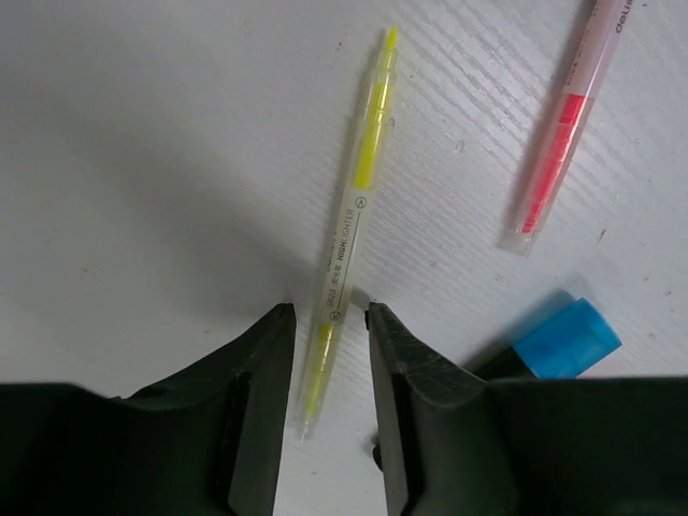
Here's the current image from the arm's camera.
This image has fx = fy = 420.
- camera to pixel x=264, y=356 distance pls
- About 9.8 centimetres.
- Estimate depth: pixel x=288, y=277.
- About 14.6 centimetres.
- need distance pixel x=42, y=83 to pixel x=649, y=181
- About 19.6 centimetres.
- Estimate how far from the lens pixel x=157, y=115 is.
- About 12.2 centimetres.
- From this vantage point, how far off is pixel x=359, y=211?
- About 13.9 centimetres.
- Check which of pixel x=649, y=181 and pixel x=42, y=83 is farther from the camera.
- Pixel x=649, y=181.
- Say the depth of pixel x=471, y=161.
- About 13.8 centimetres.
